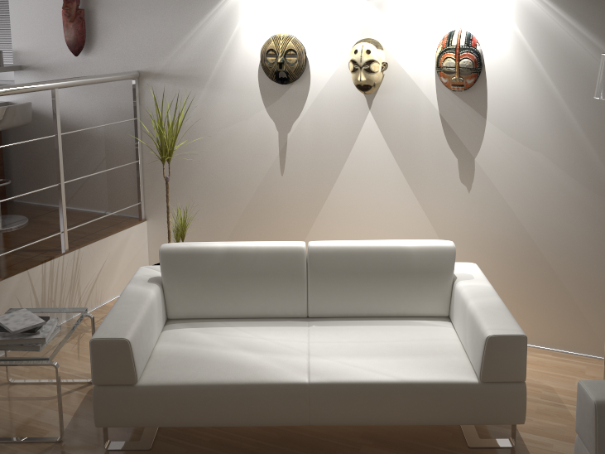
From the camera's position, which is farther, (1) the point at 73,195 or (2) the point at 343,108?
(1) the point at 73,195

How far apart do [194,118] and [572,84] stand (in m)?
2.38

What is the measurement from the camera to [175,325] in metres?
3.58

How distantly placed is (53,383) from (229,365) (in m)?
1.22

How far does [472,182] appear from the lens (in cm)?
409

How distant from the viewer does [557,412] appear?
3.55m

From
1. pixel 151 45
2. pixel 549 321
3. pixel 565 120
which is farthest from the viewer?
pixel 151 45

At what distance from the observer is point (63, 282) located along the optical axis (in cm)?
450

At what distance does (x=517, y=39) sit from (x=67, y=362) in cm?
300

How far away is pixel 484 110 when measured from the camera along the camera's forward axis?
3.95 meters

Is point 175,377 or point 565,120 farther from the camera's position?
point 565,120

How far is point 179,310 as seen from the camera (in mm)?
3618

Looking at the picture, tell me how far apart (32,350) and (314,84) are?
215cm

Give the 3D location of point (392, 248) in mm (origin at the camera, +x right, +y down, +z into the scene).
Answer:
(442, 103, 3607)

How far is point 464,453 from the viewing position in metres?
3.25

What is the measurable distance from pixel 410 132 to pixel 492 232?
725 millimetres

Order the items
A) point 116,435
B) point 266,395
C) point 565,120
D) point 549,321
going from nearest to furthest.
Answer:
point 266,395
point 116,435
point 565,120
point 549,321

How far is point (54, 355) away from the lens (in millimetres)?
3312

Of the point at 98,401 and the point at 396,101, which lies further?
the point at 396,101

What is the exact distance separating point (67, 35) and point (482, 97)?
291cm

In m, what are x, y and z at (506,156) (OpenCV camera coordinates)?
(1.12, -0.38, 3.97)

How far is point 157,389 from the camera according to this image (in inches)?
121

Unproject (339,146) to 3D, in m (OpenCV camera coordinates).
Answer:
(0.23, -0.49, 4.38)
